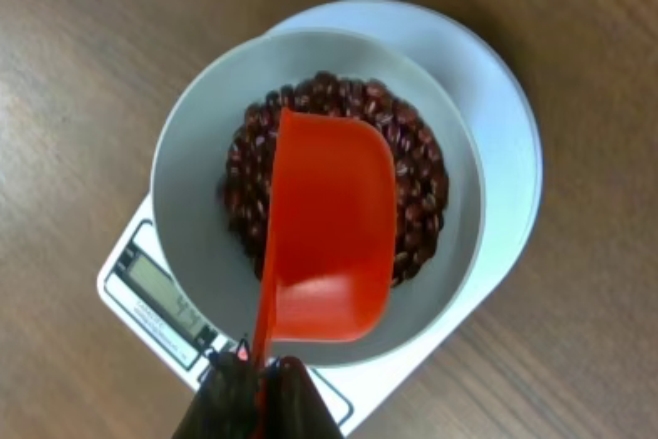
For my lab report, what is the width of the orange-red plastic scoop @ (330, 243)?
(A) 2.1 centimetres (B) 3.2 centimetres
(B)
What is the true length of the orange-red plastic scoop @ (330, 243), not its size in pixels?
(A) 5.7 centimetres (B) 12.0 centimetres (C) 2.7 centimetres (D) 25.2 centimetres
(A)
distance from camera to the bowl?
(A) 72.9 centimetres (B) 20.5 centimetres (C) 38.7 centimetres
(B)
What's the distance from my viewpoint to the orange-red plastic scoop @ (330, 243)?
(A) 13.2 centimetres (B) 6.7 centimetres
(A)
